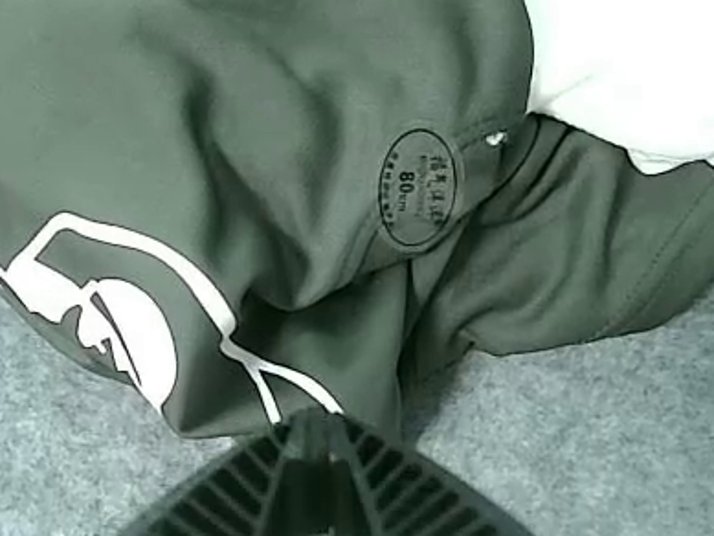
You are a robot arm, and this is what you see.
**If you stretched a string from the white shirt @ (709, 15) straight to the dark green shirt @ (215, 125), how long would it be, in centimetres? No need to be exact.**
Looks like 14 cm.

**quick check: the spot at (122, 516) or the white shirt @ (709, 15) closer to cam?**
Looks like the white shirt @ (709, 15).

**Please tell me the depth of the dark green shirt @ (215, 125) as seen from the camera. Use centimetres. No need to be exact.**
Roughly 22 cm.

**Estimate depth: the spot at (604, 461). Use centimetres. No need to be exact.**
The camera is 26 cm from the spot at (604, 461).

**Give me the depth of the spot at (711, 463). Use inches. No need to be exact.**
Estimated at 10 in.

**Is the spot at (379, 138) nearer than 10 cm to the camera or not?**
no

